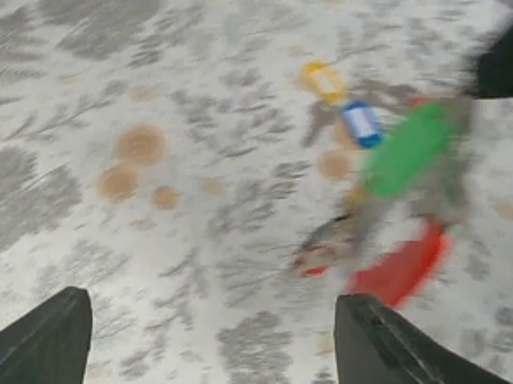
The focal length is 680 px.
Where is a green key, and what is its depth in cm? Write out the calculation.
Location: (421, 135)
Opposite edges: (371, 189), (446, 111)
Span in pixels = sqrt((446 - 371)^2 + (189 - 111)^2) = 108 px
Real span: about 4.6 cm
Distance from the camera = focal length * real span / span in pixels = 680 * 4.6 / 108 = 29.0 cm
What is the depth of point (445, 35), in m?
0.654
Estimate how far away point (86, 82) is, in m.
0.585
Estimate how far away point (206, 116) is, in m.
0.577
